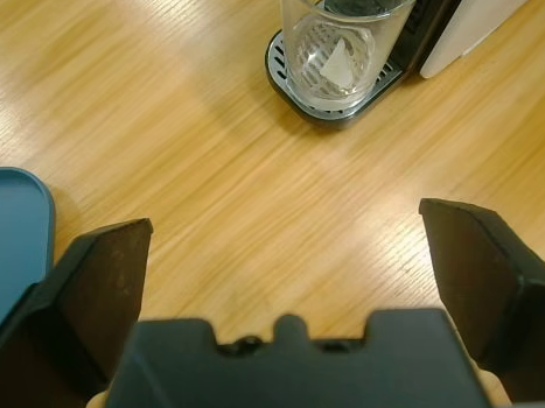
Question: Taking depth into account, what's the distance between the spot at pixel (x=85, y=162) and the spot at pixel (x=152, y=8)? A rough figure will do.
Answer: 14 cm

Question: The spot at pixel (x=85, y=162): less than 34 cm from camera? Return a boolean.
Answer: true

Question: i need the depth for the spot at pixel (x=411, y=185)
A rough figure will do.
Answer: 26 cm

